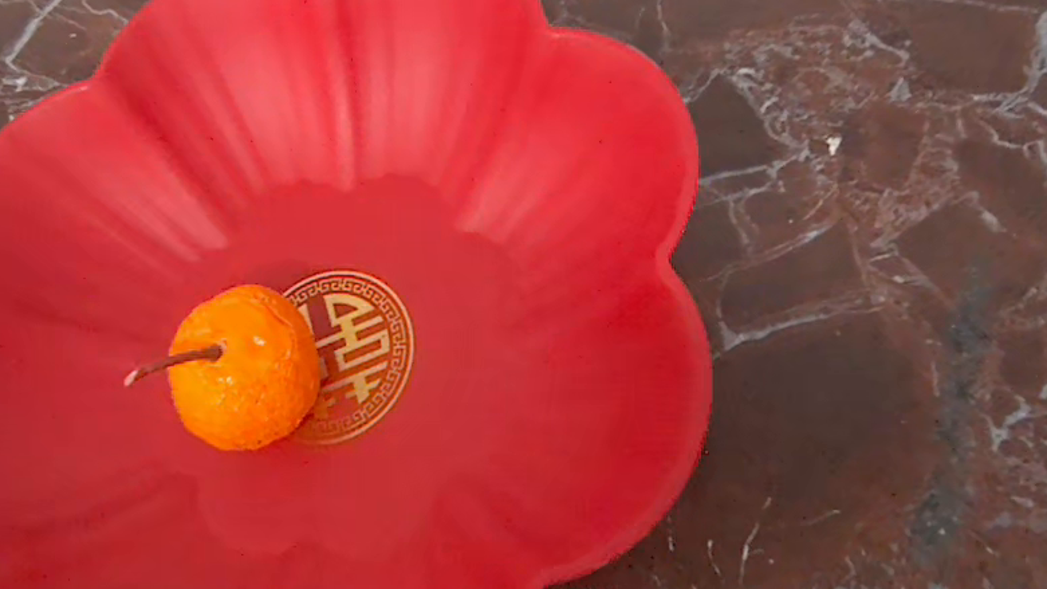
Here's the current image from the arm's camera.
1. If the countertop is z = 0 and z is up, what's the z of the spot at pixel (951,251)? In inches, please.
0.0
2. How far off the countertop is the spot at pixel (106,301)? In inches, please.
0.6
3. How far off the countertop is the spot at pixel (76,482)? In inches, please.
0.8
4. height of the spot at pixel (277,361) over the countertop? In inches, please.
1.4
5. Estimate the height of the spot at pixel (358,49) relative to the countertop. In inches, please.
1.2
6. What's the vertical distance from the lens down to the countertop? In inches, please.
10.8
